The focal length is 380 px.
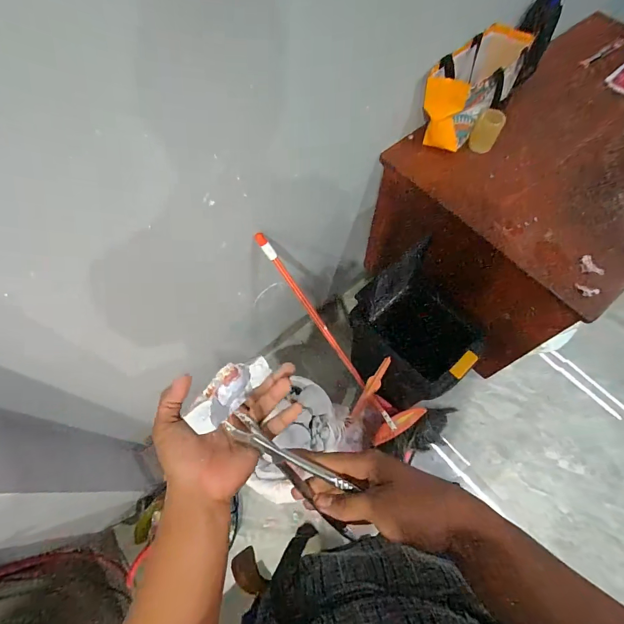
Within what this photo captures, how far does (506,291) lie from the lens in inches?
38.48

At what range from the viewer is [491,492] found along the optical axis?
1348 millimetres

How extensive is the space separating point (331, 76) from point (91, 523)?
4.226 feet

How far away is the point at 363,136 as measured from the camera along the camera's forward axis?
97.7 centimetres

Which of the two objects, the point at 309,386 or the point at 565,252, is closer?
the point at 565,252

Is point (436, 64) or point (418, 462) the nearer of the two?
point (436, 64)

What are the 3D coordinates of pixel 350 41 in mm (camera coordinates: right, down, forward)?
(87, -619, 861)

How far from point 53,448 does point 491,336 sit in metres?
1.10

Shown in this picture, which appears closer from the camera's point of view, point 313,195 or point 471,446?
point 313,195

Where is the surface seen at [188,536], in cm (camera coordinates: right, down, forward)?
(-11.1, 20.2, 33.9)

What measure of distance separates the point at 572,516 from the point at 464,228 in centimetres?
106.1

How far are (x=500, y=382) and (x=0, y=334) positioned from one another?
150.7cm

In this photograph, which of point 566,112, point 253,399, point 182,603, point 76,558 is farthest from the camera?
point 566,112

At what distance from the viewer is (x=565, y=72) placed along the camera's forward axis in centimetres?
121.2

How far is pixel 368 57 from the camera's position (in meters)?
0.89

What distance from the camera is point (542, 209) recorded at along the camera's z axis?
0.95 m

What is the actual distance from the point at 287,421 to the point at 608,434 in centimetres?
162.1

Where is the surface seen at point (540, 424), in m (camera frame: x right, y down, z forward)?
(0.832, 0.409, 1.371)

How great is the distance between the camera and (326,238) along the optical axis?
113.6 centimetres

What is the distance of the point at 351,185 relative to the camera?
1.05 meters

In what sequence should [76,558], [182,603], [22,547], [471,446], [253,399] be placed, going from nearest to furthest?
[182,603], [253,399], [22,547], [76,558], [471,446]

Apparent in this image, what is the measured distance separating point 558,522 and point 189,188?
1.51 metres

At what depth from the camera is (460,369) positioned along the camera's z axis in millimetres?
1036
